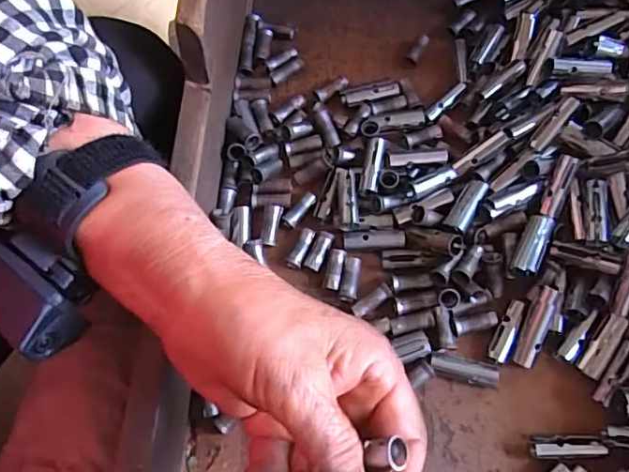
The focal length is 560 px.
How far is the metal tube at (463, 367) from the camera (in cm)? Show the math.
Opposite edges: (427, 360), (499, 379)
True size ~ 4.1 cm
Size in the image = sqrt((499 - 427)**2 + (379 - 360)**2) = 74 px
Depth = focal length * true size / size in the image = 560 * 4.1 / 74 = 31.0 cm
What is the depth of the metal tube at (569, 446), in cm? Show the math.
Opposite edges: (528, 447), (609, 448)
True size ~ 4.2 cm
Size in the image = sqrt((609 - 528)**2 + (448 - 447)**2) = 81 px
Depth = focal length * true size / size in the image = 560 * 4.2 / 81 = 29.0 cm
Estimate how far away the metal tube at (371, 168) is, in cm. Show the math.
Opposite edges: (378, 136), (368, 193)
True size ~ 3.6 cm
Size in the image = sqrt((378 - 368)**2 + (193 - 136)**2) = 58 px
Depth = focal length * true size / size in the image = 560 * 3.6 / 58 = 34.8 cm
